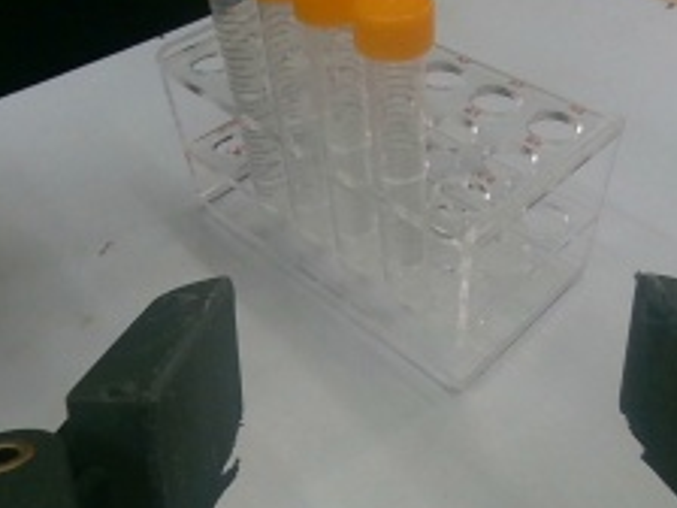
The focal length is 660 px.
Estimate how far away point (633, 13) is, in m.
0.404
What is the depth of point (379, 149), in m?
0.193
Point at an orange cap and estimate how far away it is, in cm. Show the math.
Position in the image: (394, 4)
Endpoints: (355, 21), (433, 21)
Size in the image = 433 - 355 = 78 px
Physical size ≈ 1.9 cm
Depth = focal length * physical size / size in the image = 660 * 1.9 / 78 = 16.1 cm
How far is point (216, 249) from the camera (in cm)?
28.3
